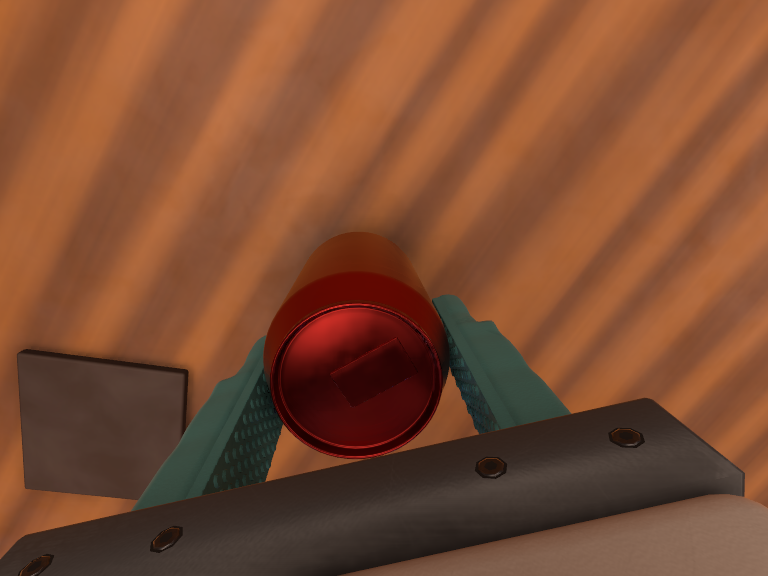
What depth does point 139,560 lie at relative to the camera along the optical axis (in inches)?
2.45

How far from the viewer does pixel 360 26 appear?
0.745 feet

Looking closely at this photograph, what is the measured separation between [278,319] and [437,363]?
0.171 feet

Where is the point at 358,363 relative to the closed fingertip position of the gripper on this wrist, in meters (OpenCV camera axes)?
(0.001, 0.000, -0.053)

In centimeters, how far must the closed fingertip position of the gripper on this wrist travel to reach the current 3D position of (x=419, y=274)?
9.2

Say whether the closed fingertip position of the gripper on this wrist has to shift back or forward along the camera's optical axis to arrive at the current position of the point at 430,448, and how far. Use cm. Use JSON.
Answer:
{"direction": "back", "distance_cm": 11.2}

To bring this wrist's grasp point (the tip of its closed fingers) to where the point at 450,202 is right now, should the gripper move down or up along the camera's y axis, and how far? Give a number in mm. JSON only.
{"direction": "up", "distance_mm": 73}

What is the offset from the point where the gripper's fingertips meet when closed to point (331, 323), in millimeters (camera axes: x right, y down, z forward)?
(-7, -12, -56)

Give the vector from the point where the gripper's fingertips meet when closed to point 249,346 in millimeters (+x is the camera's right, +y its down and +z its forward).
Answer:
(-77, 15, 89)

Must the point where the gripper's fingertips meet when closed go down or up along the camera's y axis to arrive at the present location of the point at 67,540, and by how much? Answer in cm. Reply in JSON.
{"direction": "down", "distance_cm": 1.9}

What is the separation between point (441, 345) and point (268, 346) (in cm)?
5.6

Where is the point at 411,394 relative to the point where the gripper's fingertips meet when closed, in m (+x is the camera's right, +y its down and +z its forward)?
(0.018, 0.011, -0.048)

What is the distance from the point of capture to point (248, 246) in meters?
0.256

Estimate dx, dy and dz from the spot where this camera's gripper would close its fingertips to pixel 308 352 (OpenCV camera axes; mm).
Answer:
(-14, -3, -54)

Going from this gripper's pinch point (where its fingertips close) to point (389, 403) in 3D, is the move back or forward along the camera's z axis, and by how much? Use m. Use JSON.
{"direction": "back", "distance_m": 0.048}

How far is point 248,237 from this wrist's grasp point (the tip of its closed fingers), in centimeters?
11.3

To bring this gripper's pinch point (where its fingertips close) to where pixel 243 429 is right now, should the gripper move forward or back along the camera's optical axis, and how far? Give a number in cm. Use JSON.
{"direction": "back", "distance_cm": 6.5}

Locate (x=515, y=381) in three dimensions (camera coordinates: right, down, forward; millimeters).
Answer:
(32, 23, 104)

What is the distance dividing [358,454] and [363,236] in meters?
0.107

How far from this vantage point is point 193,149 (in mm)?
240
